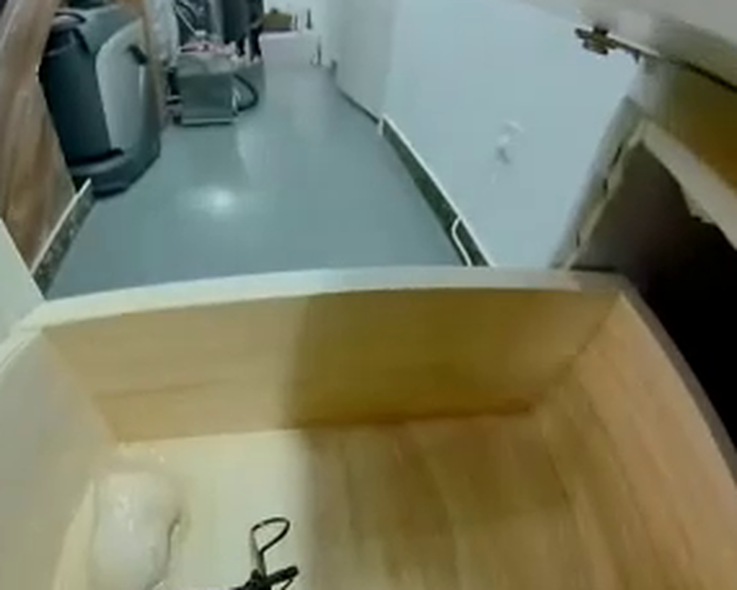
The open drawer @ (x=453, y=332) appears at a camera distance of twenty-one centimetres.
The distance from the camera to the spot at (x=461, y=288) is nineteen centimetres.
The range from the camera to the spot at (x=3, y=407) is eleven centimetres.
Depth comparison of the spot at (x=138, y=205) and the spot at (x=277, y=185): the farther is the spot at (x=277, y=185).
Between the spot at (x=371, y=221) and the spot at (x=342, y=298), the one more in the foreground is the spot at (x=342, y=298).
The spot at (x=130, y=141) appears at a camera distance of one hundred fifty centimetres.
